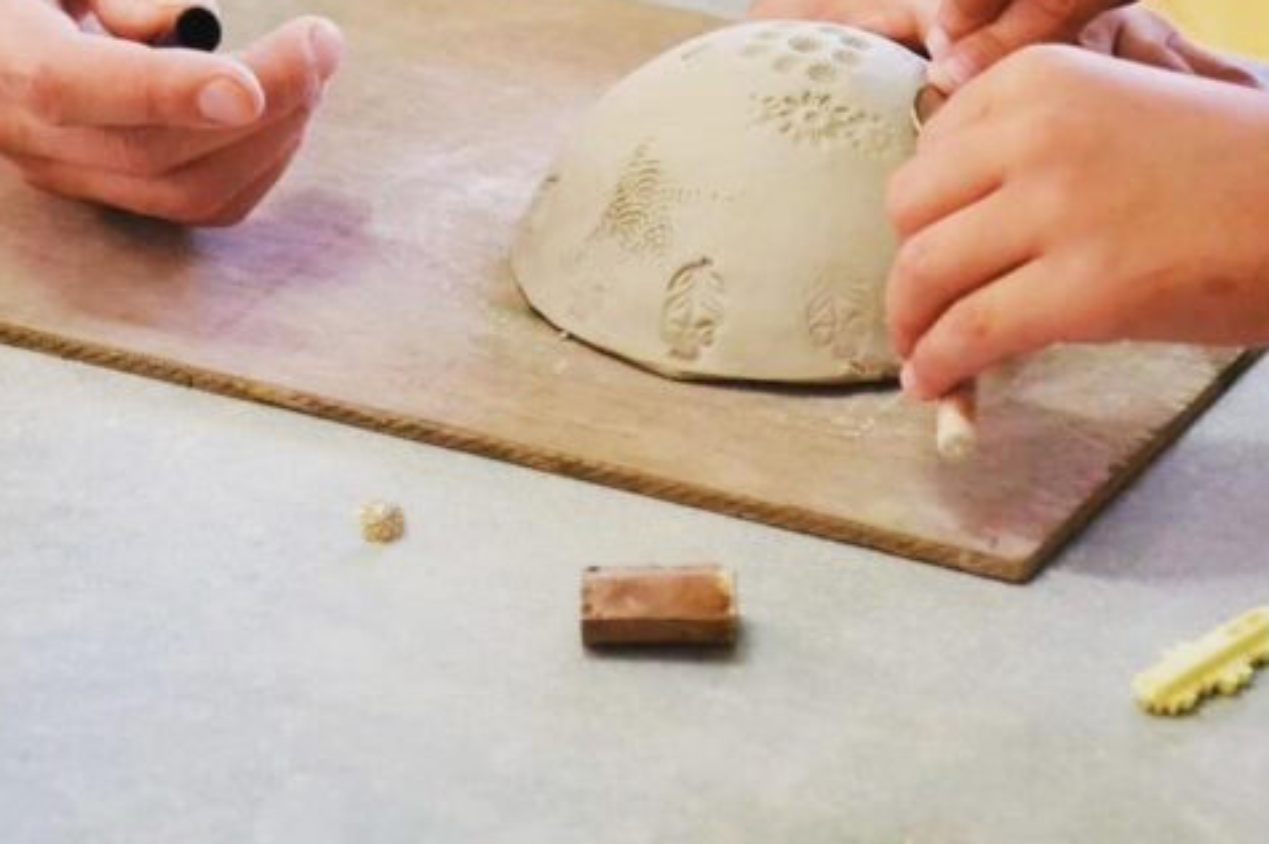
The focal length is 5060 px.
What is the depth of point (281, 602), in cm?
149.1
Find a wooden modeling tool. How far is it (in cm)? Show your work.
Location: (965, 391)
Opposite edges: (928, 84), (960, 458)
Size in pixels = sqrt((960 - 928)^2 + (458 - 84)^2) = 375 px
Real size: about 11.3 cm
Depth = focal length * real size / size in pixels = 5060 * 11.3 / 375 = 152.5 cm
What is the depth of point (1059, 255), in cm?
148.1
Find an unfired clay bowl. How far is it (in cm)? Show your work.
Location: (733, 209)
Opposite edges: (562, 327), (920, 65)
Size in pixels = sqrt((920 - 562)^2 + (327 - 65)^2) = 444 px
Real size: about 14.3 cm
Depth = focal length * real size / size in pixels = 5060 * 14.3 / 444 = 163.0 cm
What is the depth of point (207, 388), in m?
1.598
